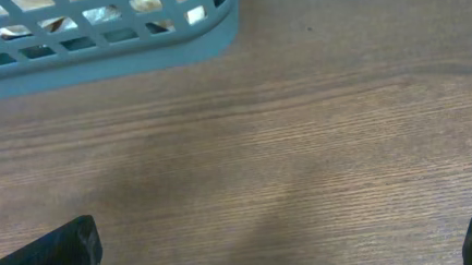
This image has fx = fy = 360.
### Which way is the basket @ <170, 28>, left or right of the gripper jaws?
left

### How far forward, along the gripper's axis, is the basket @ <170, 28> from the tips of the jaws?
8.4 in

